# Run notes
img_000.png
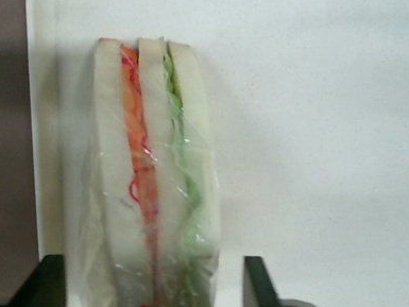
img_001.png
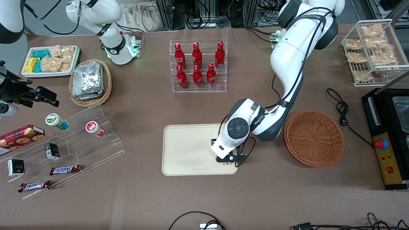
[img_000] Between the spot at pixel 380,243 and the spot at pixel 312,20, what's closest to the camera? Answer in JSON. {"result": "spot at pixel 312,20"}
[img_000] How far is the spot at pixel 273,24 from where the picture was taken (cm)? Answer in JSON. {"result_cm": 21.0}
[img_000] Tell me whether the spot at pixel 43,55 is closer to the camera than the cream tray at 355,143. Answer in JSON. {"result": true}
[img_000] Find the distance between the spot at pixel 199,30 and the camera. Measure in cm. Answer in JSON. {"result_cm": 20.6}
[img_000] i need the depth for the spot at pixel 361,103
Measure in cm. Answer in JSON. {"result_cm": 22.8}
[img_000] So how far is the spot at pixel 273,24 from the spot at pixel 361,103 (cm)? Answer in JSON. {"result_cm": 6.6}
